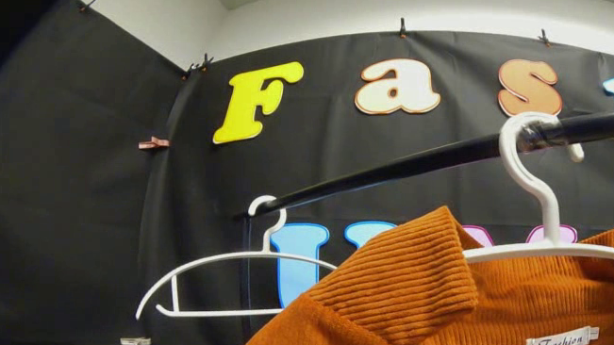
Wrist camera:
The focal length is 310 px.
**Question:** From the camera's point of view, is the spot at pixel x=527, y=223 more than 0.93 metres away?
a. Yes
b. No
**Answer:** b

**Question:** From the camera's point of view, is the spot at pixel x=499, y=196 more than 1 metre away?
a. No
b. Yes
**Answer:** a

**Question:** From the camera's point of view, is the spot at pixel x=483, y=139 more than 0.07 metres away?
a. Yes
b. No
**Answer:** a

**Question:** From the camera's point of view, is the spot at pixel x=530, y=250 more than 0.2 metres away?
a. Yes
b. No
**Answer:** b

